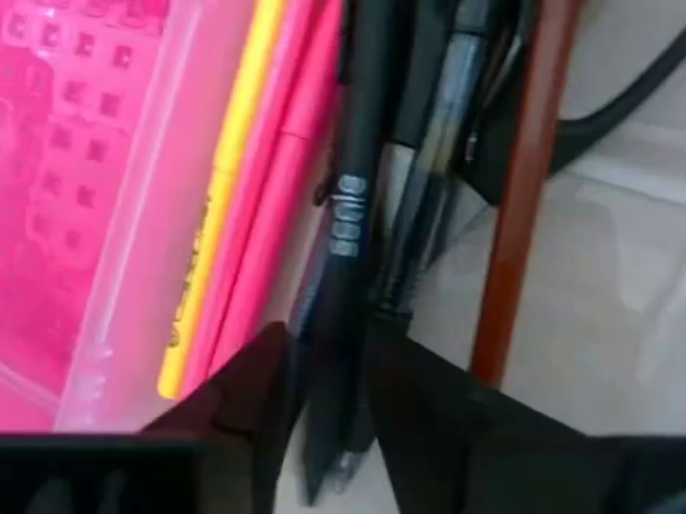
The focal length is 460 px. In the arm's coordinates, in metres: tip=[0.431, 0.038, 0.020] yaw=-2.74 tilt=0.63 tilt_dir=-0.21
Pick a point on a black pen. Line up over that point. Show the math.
Black pen: pixel (346, 214)
Going straight down, the gripper lands at: (325, 337)
Offset right in the picture ≈ 0.009 m
Offset up in the picture ≈ 0.028 m
Picture right, in the arm's axes = (cos(yaw), sin(yaw)) = (cos(-2.74), sin(-2.74)) = (-0.920, -0.391)
Picture up, in the arm's axes = (-sin(yaw), cos(yaw)) = (0.391, -0.920)
Move = offset right * picture right + offset up * picture up = 0.009 * (-0.920, -0.391) + 0.028 * (0.391, -0.920) = (0.003, -0.029) m
Target = tip + move = (0.431, 0.038) + (0.003, -0.029) = (0.434, 0.009) m
Length of the move = sqrt(0.003^2 + (-0.029)^2) = 0.029 m
Lined up already (within 0.02 m)? 0.029 >= 0.02, so no
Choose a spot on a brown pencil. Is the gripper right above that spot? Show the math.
Brown pencil: pixel (528, 172)
Going straight down, the gripper lands at: (325, 337)
Offset right in the picture ≈ 0.043 m
Offset up in the picture ≈ 0.034 m
Picture right, in the arm's axes = (cos(yaw), sin(yaw)) = (cos(-2.74), sin(-2.74)) = (-0.920, -0.391)
Picture up, in the arm's axes = (-sin(yaw), cos(yaw)) = (0.391, -0.920)
Move = offset right * picture right + offset up * picture up = 0.043 * (-0.920, -0.391) + 0.034 * (0.391, -0.920) = (-0.026, -0.048) m
Target = tip + move = (0.431, 0.038) + (-0.026, -0.048) = (0.405, -0.010) m
Length of the move = sqrt((-0.026)^2 + (-0.048)^2) = 0.055 m
Lined up (within 0.02 m)? 0.055 >= 0.02, so no
